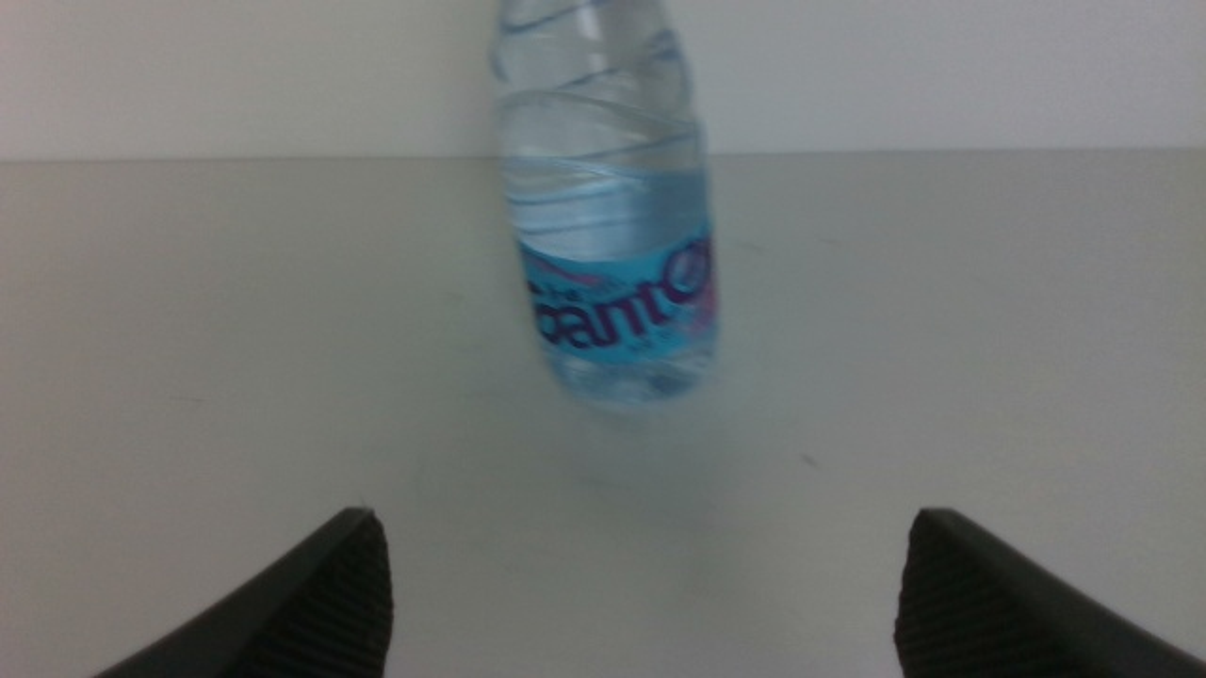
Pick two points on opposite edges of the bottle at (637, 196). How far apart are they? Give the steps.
Actual size ≈ 6.7 cm
Endpoints: (509, 207), (708, 191)
Size in the image = sqrt((708 - 509)^2 + (207 - 191)^2) = 200 px
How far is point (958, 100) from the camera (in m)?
0.427
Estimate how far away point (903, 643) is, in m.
0.117
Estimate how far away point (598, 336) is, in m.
0.281
